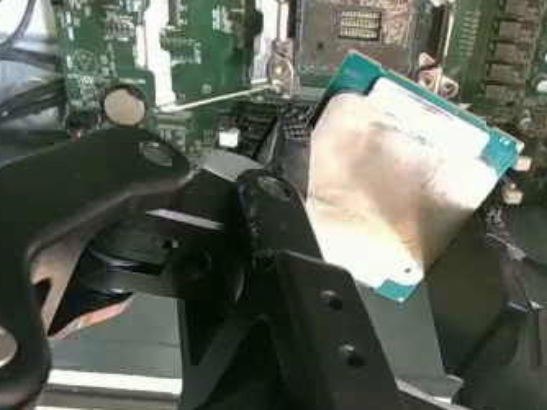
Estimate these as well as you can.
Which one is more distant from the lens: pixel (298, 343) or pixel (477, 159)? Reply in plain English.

That's pixel (477, 159).

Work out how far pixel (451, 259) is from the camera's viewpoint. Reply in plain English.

147 millimetres, roughly.

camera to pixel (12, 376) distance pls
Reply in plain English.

Close to 62 millimetres.

